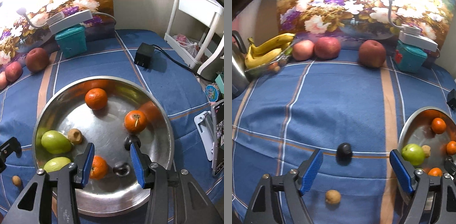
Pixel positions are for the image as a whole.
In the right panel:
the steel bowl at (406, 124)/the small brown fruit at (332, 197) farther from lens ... the steel bowl
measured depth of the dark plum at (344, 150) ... 15.7 centimetres
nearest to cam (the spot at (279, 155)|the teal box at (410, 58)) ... the spot at (279, 155)
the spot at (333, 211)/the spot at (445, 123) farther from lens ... the spot at (445, 123)
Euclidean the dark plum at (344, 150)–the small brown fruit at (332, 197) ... 7.8 centimetres
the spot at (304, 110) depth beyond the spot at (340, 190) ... 6.3 centimetres
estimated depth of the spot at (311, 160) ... 8.3 centimetres
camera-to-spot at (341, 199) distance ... 13.2 centimetres
